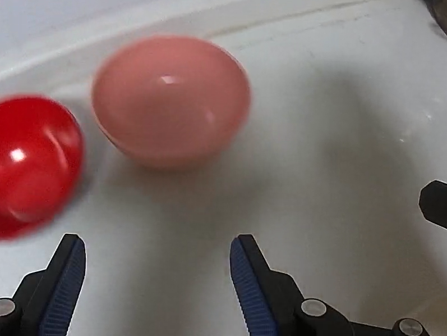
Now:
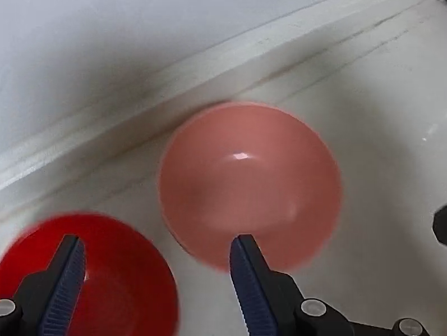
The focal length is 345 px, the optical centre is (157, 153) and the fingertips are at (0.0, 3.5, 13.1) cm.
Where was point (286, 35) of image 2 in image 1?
out of view
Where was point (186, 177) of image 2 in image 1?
[119, 89]
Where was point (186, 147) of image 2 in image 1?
[120, 66]
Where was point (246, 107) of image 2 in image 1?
[175, 39]
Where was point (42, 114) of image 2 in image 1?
[19, 31]
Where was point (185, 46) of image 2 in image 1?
out of view
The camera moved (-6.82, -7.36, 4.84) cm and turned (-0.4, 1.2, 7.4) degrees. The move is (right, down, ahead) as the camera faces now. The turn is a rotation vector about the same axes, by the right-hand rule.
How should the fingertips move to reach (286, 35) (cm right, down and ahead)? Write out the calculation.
In image 1: out of view, so can't triangulate
Depth ~ 30.4 cm
Right of the camera ~ 12.5 cm
Down from the camera ~ -11.4 cm
From the fingertips = (right, down, depth) - fingertips = (12.5, -11.4, 30.4) - (0.0, 3.5, 13.1) = (12.5, -14.9, 17.3) cm
Would the fingertips close on that exact spot? no
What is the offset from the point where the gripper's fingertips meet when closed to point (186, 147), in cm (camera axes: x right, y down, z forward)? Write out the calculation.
In image 1: (120, 66)
Lens distortion: small
Without the rotation = (120, 66) rotated by (0.4, -1.2, -7.4) degrees = (102, 69)
Disparity in x = 102 - 186 = -84 px
Pixels from centre = 102 - 157 = -55 px
Depth = (focal length * move right - pixels from centre * move ahead) / disparity = (345 * (-6.82) - (-55) * 4.84) / (-84) = (-2352.9 - (-266.2)) / (-84) = -2086.7 / (-84) = 24.8 cm
Right of the camera = (x - centre x) * depth / focal length = (186 - 157) * 24.8 / 345 = 2.1 cm
Down from the camera = (y - centre y) * depth / focal length = (147 - 153) * 24.8 / 345 = -0.4 cm
From the fingertips = (right, down, depth) - fingertips = (2.1, -0.4, 24.8) - (0.0, 3.5, 13.1) = (2.1, -3.9, 11.7) cm
Would the fingertips close on that exact spot? no
